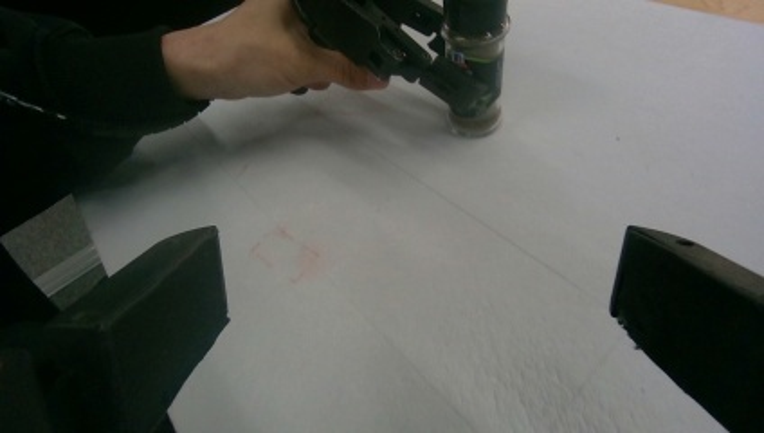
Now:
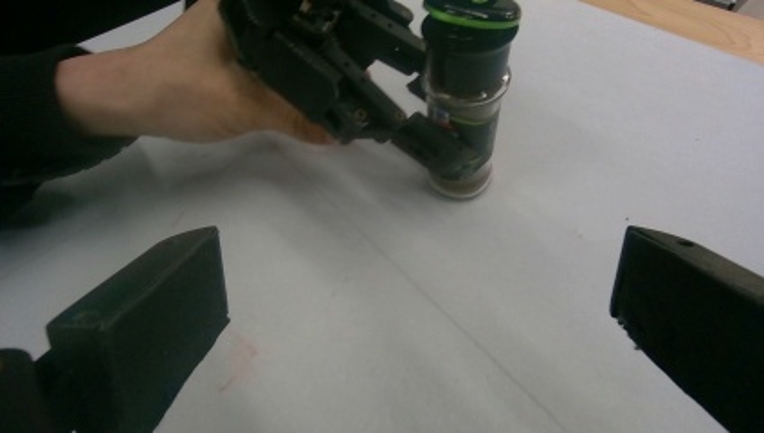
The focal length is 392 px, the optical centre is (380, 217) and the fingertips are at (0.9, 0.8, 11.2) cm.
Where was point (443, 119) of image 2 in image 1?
[459, 60]
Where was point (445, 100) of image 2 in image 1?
[460, 42]
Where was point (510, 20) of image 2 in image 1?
out of view
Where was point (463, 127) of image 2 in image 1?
[476, 64]
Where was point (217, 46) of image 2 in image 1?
[280, 15]
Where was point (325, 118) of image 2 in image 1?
[368, 59]
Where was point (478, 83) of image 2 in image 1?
[484, 24]
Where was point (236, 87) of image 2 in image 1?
[297, 45]
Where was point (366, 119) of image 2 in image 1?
[401, 56]
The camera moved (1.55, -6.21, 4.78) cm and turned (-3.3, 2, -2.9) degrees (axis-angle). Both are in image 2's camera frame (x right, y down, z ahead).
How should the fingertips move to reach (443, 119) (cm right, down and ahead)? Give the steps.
Match in image 1: (459, 60)
Lens distortion: small
Corrected for the turn = (459, 60) rotated by (3.3, -2, 2.9) degrees = (455, 38)
Disparity in y = 38 - 119 = -81 px
Pixels from centre = 38 - 217 = -179 px
Depth = (focal length × move down - pixels from centre × move ahead) / disparity = (392 × (-6.21) - (-179) × 4.78) / (-81) = (-2434.32 - (-855.62)) / (-81) = -1578.7 / (-81) = 19.5 cm
Right of the camera = (x - centre x) × depth / focal length = (443 - 380) × 19.5 / 392 = 3.1 cm
Down from the camera = (y - centre y) × depth / focal length = (119 - 217) × 19.5 / 392 = -4.9 cm
Offset = (right, down, depth) - fingertips = (3.1, -4.9, 19.5) - (0.9, 0.8, 11.2) = (2.2, -5.7, 8.3) cm
Between the fingers? no
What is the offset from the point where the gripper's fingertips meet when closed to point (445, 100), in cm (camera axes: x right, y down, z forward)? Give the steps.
Match in image 1: (460, 42)
Lens distortion: small
Corrected for the turn = (460, 42) rotated by (3.3, -2, 2.9) degrees = (457, 20)
Disparity in y = 20 - 100 = -80 px
Pixels from centre = 20 - 217 = -197 px
Depth = (focal length × move down - pixels from centre × move ahead) / disparity = (392 × (-6.21) - (-197) × 4.78) / (-80) = (-2434.32 - (-941.66)) / (-80) = -1492.66 / (-80) = 18.7 cm
Right of the camera = (x - centre x) × depth / focal length = (445 - 380) × 18.7 / 392 = 3.1 cm
Down from the camera = (y - centre y) × depth / focal length = (100 - 217) × 18.7 / 392 = -5.6 cm
Offset = (right, down, depth) - fingertips = (3.1, -5.6, 18.7) - (0.9, 0.8, 11.2) = (2.2, -6.4, 7.5) cm
Between the fingers? no
